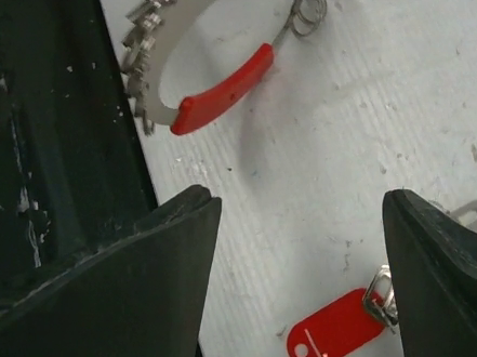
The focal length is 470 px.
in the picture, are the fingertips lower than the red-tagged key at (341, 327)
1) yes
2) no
2

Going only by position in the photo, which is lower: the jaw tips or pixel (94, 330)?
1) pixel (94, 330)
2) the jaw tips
1

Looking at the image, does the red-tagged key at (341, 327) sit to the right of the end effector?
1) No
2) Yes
2

